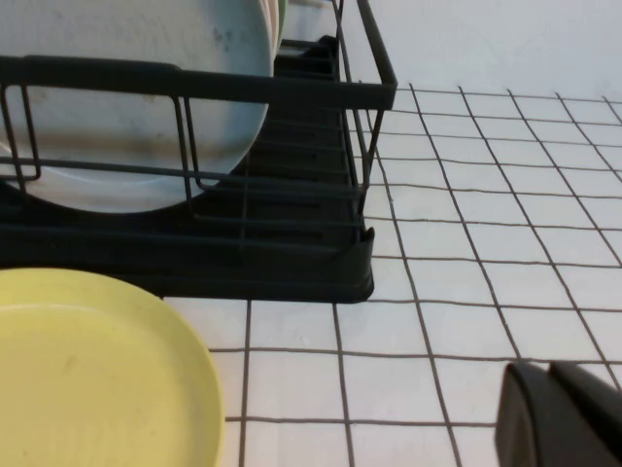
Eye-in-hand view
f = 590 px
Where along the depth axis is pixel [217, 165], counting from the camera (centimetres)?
36 cm.
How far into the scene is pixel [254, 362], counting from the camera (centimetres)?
30 cm.
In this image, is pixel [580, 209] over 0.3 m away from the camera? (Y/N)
Y.
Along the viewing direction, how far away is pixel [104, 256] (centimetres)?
32 cm.
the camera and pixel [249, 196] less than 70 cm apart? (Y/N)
Y.
